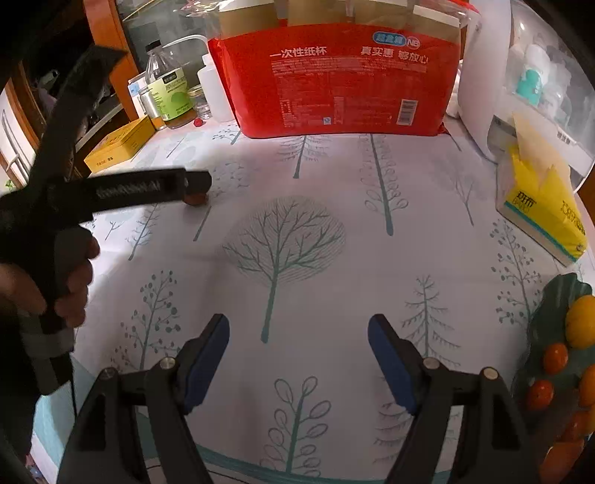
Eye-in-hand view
Query: How much distance separates the camera from point 151,139 in centimetres? Digits only.
Result: 35.7
Query: Is point 356,235 farther from the camera than the brown fruit @ 195,200? Write 1 for yes and 0 for no.
Result: 0
Query: Point 440,292 and point 230,80: which one is nearer to the camera?
Result: point 440,292
Query: Estimate depth: point 263,152. [centimetres] Digits only.
Result: 25.1
Query: The brown fruit @ 195,200 to point 263,152, how far in centimetres? Digits only.
Result: 10.2
Query: Need to know the nearer one: point 431,294 or point 212,152.
Result: point 431,294
